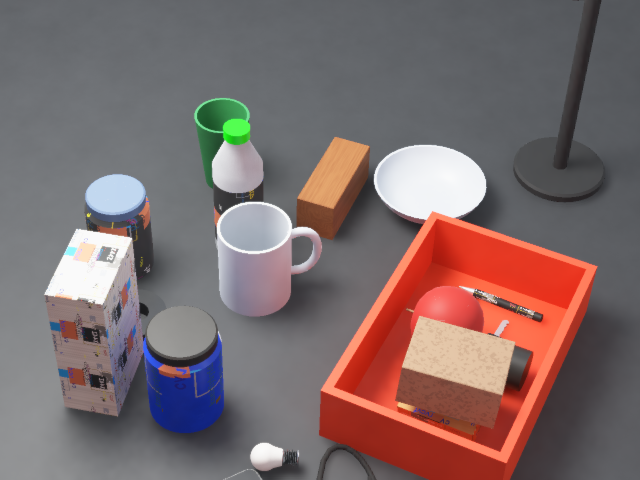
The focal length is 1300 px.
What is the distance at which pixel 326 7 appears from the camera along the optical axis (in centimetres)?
193.6

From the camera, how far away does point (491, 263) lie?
1.51 m

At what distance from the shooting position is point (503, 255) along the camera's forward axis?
4.907 ft

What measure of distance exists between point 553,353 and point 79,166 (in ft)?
2.19

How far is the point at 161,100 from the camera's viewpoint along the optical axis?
1769 millimetres

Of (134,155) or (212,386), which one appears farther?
(134,155)

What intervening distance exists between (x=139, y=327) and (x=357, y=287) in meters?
0.27

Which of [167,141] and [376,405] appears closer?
[376,405]

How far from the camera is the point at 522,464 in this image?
1.35 meters

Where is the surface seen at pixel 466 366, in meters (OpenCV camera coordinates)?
(0.148, 0.128, 1.313)

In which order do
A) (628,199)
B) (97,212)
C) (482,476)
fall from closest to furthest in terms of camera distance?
(482,476)
(97,212)
(628,199)

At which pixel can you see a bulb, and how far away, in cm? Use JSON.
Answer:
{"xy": [272, 457], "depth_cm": 132.2}

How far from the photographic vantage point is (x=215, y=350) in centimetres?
131.3

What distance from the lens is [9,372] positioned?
1423 millimetres

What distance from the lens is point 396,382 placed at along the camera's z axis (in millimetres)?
1422

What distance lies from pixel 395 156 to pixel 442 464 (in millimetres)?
477

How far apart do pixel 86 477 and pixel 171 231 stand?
1.205ft

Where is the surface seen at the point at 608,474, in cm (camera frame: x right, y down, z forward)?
(29.9, 24.3, 134.5)
